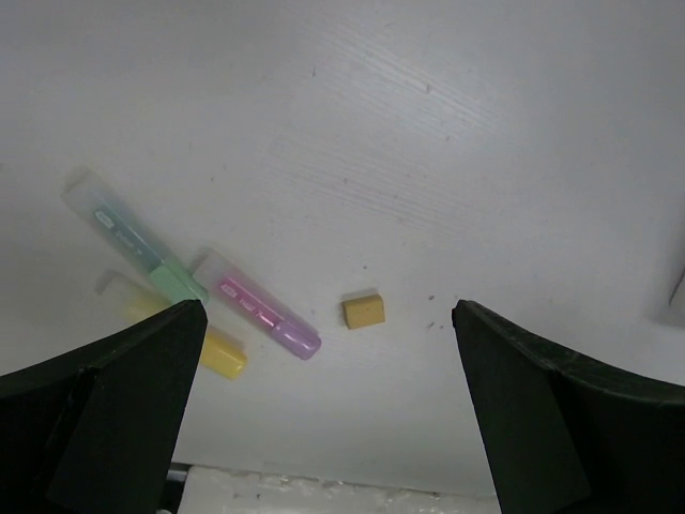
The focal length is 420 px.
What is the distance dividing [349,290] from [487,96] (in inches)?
7.50

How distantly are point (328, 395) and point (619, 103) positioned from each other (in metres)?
0.363

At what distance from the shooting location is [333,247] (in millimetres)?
337

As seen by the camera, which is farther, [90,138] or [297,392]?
[297,392]

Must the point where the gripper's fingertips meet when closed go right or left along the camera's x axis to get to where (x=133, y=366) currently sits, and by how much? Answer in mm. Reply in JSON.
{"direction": "left", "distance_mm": 45}

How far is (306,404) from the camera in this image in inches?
14.79

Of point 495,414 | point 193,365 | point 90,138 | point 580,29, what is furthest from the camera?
point 580,29

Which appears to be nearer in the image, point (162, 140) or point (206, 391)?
point (162, 140)

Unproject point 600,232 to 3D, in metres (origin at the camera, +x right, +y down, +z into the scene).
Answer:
(0.245, -0.029, 0.398)

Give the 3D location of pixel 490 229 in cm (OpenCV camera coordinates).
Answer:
(12.7, -2.9, 36.7)

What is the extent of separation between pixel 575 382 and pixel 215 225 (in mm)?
275

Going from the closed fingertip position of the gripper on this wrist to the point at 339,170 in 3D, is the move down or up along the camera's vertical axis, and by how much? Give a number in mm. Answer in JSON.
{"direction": "up", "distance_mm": 86}

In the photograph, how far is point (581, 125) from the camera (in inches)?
14.09

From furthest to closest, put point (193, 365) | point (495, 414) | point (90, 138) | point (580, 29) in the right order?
point (580, 29), point (90, 138), point (193, 365), point (495, 414)

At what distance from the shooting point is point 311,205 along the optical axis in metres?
0.322

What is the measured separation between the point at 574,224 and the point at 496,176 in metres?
0.100

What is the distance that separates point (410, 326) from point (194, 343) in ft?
0.860

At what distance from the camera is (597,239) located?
39.9 centimetres

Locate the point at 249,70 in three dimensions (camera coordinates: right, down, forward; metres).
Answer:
(-0.065, -0.131, 0.283)

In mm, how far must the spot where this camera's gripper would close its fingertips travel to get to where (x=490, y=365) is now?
58

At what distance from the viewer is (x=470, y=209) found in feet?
1.168

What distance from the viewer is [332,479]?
41.0 cm

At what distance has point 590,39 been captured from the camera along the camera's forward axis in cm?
33.6

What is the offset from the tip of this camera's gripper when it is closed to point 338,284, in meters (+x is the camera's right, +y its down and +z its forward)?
(0.000, 0.001, 0.198)

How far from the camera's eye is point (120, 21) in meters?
0.257

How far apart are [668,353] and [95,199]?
0.591m

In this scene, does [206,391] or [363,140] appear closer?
[363,140]
